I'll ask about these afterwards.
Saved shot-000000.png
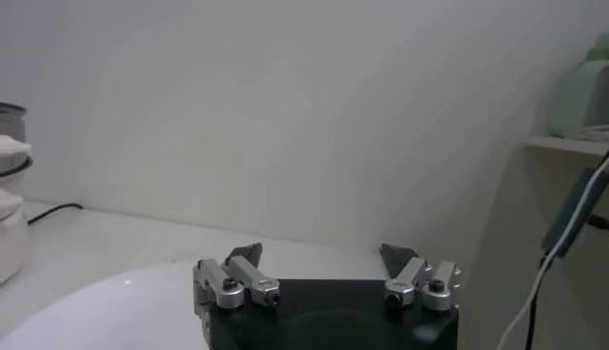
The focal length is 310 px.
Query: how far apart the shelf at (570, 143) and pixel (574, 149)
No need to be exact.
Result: ~2 cm.
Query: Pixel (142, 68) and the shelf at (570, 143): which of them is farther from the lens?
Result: Pixel (142, 68).
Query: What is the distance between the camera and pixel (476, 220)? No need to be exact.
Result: ~63 cm.
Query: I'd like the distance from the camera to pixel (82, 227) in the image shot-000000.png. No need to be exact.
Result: ~59 cm.
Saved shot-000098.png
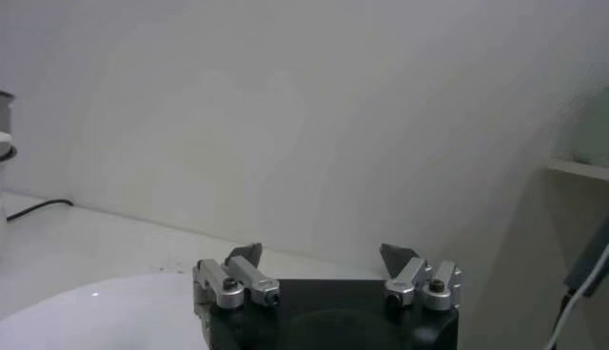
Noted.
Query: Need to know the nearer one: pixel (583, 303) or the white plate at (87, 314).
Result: The white plate at (87, 314).
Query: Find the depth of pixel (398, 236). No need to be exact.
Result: ~60 cm.
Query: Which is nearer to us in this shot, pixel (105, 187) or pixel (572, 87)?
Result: Pixel (572, 87).
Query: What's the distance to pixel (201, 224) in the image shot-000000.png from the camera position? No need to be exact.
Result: ~66 cm.
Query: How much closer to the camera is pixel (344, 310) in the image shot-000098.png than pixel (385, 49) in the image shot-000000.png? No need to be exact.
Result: 43 cm.
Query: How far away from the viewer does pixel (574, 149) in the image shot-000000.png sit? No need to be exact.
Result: ~46 cm.
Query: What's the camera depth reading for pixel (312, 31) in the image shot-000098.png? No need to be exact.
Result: ~54 cm.
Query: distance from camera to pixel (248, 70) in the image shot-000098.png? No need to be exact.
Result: ~56 cm.
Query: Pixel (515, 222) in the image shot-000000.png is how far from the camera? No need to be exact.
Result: ~62 cm.
